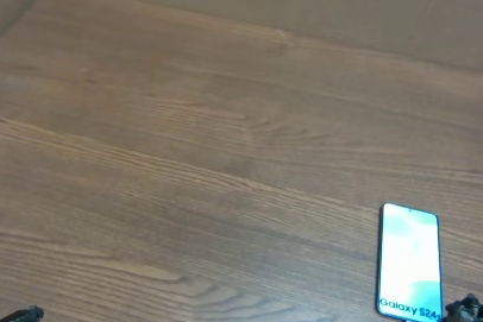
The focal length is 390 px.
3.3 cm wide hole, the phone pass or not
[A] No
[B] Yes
A

